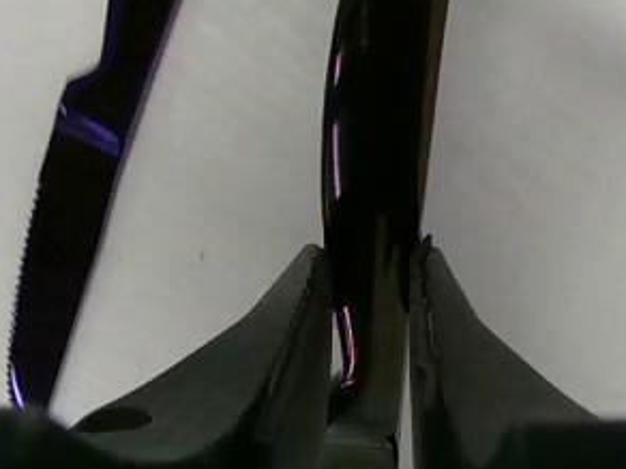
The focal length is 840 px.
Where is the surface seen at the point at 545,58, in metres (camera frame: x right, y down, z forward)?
(0.051, -0.039, 0.178)

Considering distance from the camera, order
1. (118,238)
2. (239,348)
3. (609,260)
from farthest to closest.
1. (118,238)
2. (609,260)
3. (239,348)

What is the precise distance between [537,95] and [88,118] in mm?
107

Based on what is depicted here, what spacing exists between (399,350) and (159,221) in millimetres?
91

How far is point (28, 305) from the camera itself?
0.787 ft

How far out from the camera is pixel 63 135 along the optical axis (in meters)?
0.21

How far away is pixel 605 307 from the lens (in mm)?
200

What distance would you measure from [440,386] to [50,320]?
0.18 metres

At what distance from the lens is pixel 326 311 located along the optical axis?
123 mm

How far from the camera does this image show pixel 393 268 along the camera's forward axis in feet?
0.46

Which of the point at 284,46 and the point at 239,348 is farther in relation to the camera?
the point at 284,46

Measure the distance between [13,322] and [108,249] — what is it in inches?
1.56

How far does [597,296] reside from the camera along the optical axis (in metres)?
0.20

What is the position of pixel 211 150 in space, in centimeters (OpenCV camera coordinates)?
(-2.4, -2.0, 20.7)

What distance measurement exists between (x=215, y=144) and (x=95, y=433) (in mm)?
138

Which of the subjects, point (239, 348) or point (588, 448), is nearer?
point (588, 448)

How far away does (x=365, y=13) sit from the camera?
0.12 meters

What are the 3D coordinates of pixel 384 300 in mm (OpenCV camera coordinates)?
(12, 11, 144)

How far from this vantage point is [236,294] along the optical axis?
22.3 centimetres

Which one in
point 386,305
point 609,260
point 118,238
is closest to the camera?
point 386,305

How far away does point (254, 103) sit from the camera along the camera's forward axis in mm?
199

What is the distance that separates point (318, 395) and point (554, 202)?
4.07 inches

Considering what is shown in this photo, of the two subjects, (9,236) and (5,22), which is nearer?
(5,22)
